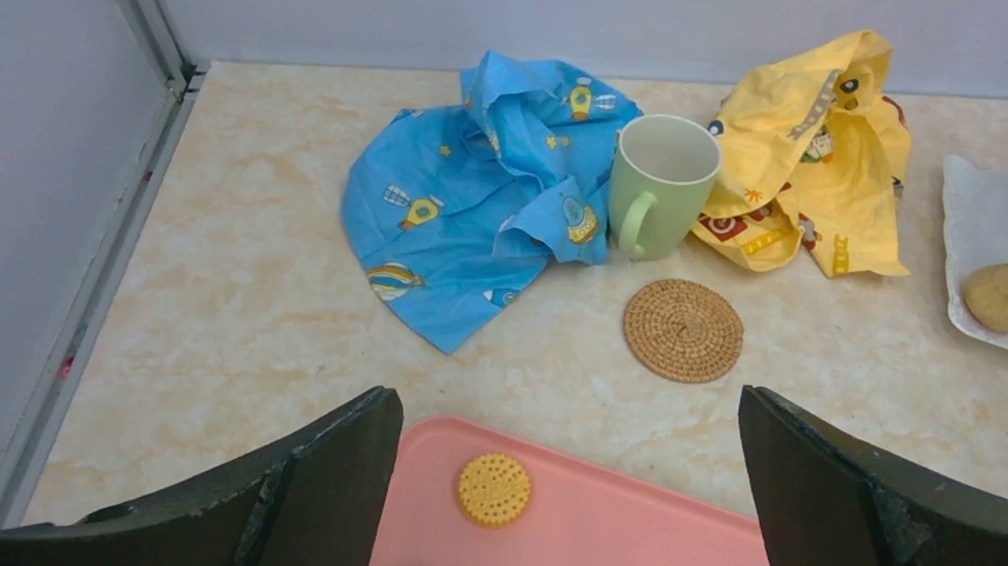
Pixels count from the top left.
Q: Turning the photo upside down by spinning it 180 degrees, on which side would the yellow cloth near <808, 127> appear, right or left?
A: Left.
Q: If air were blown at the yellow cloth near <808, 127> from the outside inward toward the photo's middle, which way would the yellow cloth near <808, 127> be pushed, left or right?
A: Left.
